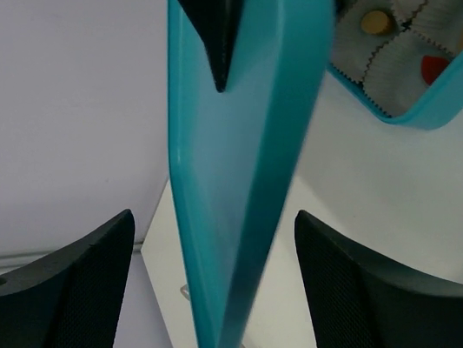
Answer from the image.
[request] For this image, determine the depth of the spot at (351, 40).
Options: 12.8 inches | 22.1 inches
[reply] 12.8 inches
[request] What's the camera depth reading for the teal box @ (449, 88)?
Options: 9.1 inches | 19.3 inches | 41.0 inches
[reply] 9.1 inches
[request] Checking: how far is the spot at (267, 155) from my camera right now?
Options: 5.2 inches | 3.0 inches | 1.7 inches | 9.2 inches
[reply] 3.0 inches
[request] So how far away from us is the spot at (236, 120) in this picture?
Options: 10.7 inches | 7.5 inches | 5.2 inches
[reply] 5.2 inches
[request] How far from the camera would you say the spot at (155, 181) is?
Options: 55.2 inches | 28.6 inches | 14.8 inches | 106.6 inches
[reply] 28.6 inches
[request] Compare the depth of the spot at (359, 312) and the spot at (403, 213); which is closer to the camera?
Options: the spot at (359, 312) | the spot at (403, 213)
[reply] the spot at (359, 312)
